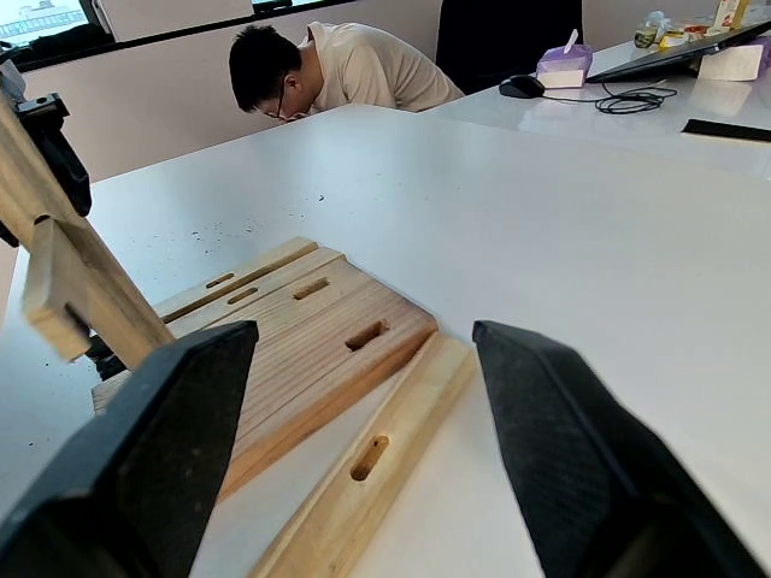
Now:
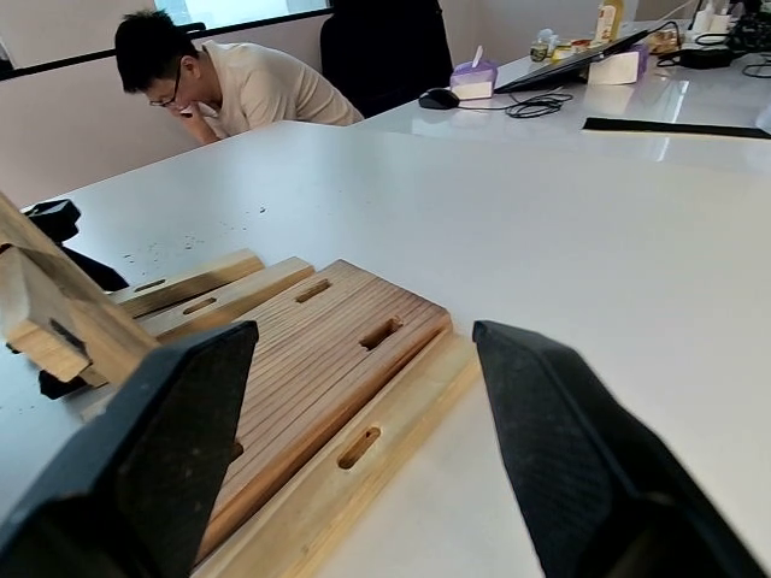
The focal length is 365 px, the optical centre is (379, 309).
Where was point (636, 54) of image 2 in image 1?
[760, 48]
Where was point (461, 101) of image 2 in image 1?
[547, 90]
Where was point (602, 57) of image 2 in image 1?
[718, 49]
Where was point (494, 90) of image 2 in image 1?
[586, 80]
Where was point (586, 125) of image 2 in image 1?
[686, 127]
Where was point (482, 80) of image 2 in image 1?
[573, 67]
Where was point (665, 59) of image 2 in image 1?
out of view
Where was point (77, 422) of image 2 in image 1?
hidden
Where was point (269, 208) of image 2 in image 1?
[328, 196]
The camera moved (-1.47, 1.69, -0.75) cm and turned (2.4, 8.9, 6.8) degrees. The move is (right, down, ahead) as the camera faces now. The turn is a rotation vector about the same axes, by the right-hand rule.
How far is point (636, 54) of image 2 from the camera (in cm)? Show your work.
In image 1: (760, 48)
Lens distortion: too large to triangulate
Estimated depth ≈ 75.2 cm
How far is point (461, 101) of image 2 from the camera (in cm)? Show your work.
In image 1: (547, 90)
Lens distortion: small
Without the rotation = (547, 90) rotated by (-2.4, -8.9, -6.8) degrees = (456, 107)
Shift in y = 107 − 101 = 6 px, too small to triangulate
Estimated depth ≈ 86.1 cm
